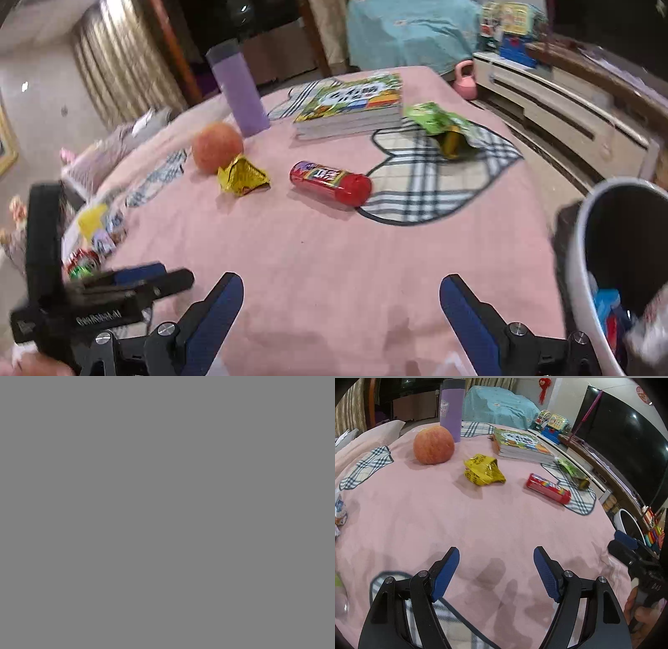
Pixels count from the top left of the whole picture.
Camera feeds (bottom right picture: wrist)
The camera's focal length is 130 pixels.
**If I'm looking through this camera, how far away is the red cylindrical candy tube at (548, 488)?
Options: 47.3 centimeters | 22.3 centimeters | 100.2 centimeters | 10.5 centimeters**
22.3 centimeters

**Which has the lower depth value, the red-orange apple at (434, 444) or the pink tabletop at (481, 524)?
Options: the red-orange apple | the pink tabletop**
the pink tabletop

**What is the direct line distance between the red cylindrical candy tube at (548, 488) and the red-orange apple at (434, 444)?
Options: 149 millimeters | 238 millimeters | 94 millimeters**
238 millimeters

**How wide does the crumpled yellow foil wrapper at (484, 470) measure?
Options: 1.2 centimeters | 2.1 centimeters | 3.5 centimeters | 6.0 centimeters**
6.0 centimeters

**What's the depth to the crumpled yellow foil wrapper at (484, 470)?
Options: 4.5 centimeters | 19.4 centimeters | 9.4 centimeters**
19.4 centimeters

